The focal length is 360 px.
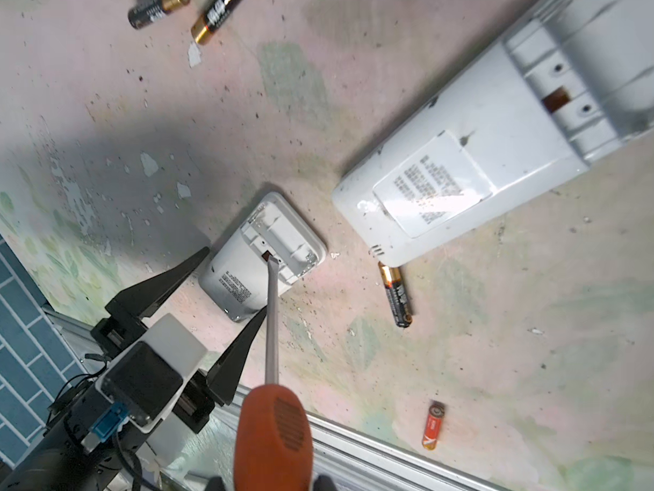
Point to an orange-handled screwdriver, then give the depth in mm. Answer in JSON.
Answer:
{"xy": [271, 435], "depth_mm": 86}

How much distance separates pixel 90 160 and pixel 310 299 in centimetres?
23.6

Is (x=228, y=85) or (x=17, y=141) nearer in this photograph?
(x=228, y=85)

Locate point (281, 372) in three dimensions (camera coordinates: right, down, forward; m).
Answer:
(-0.045, 0.118, 0.345)

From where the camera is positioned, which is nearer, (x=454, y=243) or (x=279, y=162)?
(x=454, y=243)

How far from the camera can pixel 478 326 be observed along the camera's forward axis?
221 mm

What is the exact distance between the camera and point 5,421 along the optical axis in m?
0.59

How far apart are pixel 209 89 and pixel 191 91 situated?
0.048 ft

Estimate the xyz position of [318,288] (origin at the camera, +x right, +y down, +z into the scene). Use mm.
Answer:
(-7, 30, 263)

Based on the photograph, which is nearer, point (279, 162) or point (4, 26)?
point (279, 162)

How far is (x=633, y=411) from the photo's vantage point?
207mm

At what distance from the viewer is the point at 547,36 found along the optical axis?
137 mm

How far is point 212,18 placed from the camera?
0.18 m

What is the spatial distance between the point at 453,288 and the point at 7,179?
53.1cm

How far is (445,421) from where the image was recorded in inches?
10.78

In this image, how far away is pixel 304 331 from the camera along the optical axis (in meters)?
0.29

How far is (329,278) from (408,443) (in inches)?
6.35

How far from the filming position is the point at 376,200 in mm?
188
